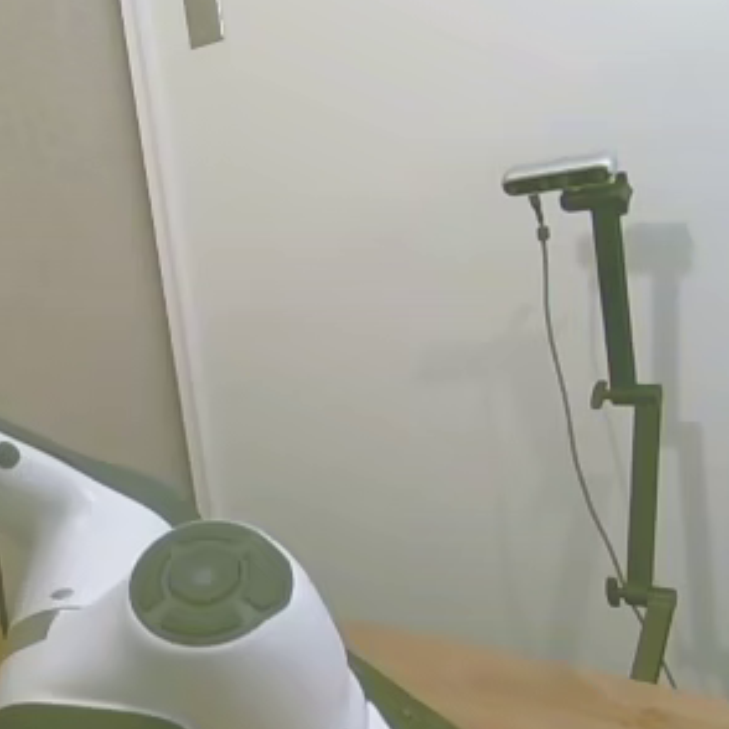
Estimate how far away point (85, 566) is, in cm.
49.3
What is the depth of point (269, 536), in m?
0.44
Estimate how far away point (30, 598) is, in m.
0.49
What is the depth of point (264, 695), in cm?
42.8
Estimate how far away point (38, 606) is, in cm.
48.5
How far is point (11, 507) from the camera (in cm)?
51.6
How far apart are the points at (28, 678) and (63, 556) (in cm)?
7.1
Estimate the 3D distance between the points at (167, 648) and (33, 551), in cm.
14.3
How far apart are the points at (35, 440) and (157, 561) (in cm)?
12.5
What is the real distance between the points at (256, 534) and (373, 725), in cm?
13.9
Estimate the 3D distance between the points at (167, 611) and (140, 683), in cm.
4.3
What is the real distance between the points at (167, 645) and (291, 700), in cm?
6.6
